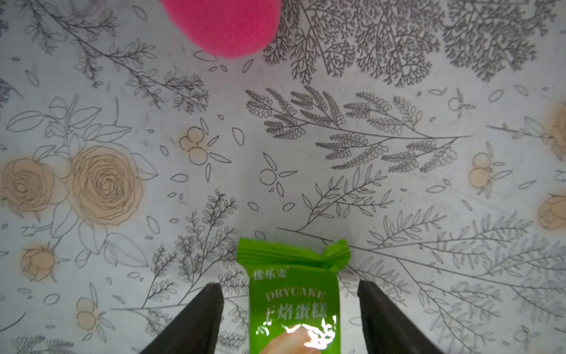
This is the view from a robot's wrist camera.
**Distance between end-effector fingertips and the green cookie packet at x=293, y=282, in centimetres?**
Approx. 0.7 centimetres

